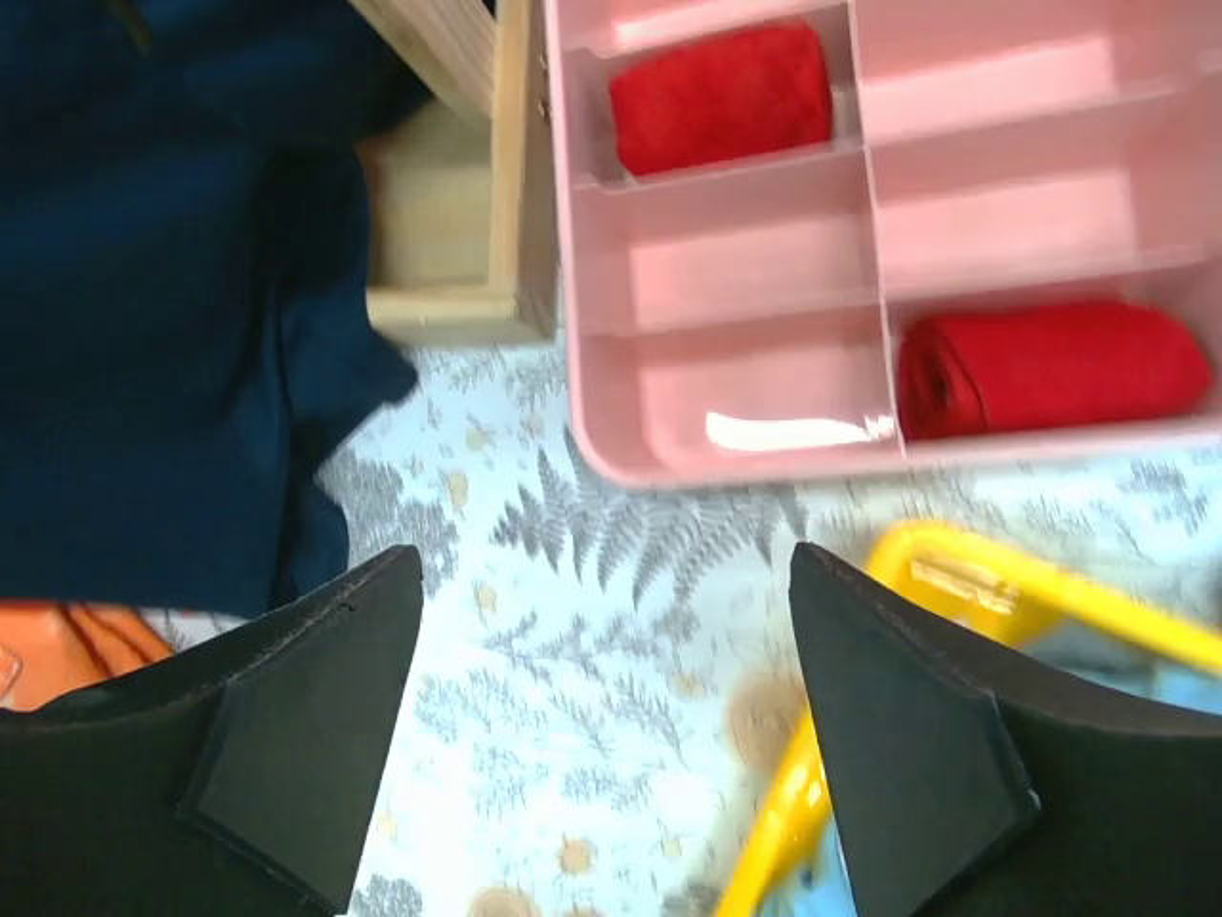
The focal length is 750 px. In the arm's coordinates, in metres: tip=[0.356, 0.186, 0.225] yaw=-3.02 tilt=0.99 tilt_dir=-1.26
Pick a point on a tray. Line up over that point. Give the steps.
Tray: pixel (736, 373)
Where the gripper would land: (736, 548)
Offset right in the image ≈ 0.002 m
Offset up in the image ≈ 0.081 m
Image right, in the arm's axes = (cos(yaw), sin(yaw)) = (cos(-3.02), sin(-3.02)) = (-0.993, -0.121)
Image up, in the arm's axes = (-sin(yaw), cos(yaw)) = (0.121, -0.993)
Move = offset right · image right + offset up · image up = 0.002 · (-0.993, -0.121) + 0.081 · (0.121, -0.993) = (0.008, -0.081) m
New position = tip + move = (0.356, 0.186) + (0.008, -0.081) = (0.364, 0.105) m
Distance to move = √(0.008² + (-0.081)²) = 0.081 m
Lined up to begin with (within 0.02 m)? 0.081 ≥ 0.02, so no
